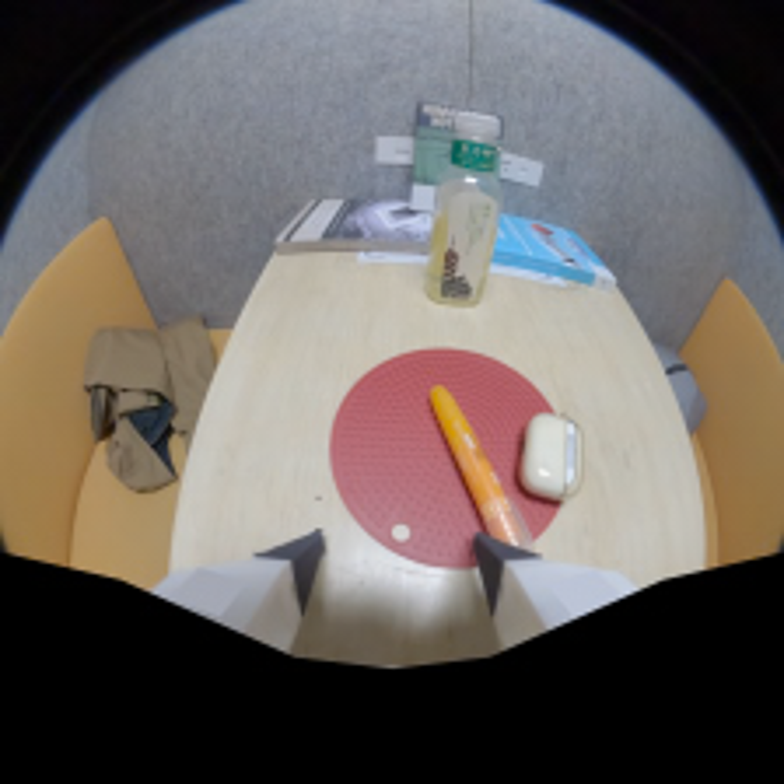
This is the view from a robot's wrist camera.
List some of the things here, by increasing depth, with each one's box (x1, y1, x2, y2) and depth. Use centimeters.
- orange marker pen: [430, 385, 532, 546]; 15.3 cm
- white earbud case: [518, 413, 581, 500]; 17.2 cm
- red round mat: [329, 350, 560, 567]; 19.2 cm
- clear plastic bottle: [424, 112, 500, 308]; 21.5 cm
- blue book: [494, 214, 616, 287]; 38.3 cm
- gray book: [276, 200, 434, 252]; 39.1 cm

